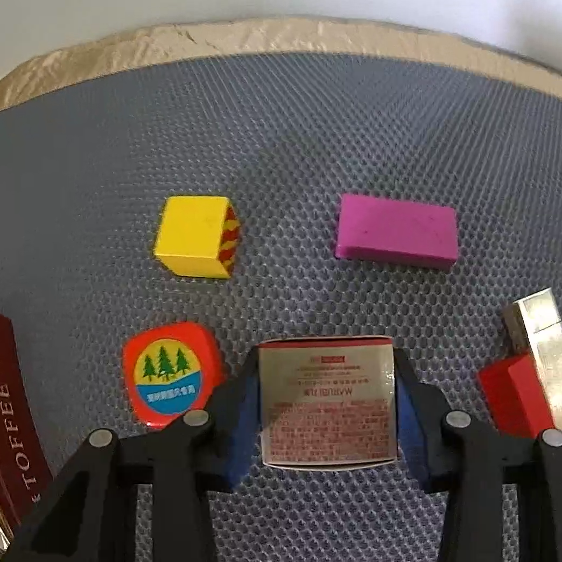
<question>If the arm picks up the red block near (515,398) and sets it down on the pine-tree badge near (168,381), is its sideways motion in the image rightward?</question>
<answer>No.</answer>
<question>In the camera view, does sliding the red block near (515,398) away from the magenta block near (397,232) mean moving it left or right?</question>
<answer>Right.</answer>
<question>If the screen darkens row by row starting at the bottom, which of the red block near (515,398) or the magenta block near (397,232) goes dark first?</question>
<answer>The red block.</answer>
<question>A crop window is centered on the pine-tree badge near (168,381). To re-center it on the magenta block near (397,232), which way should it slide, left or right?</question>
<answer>Right.</answer>
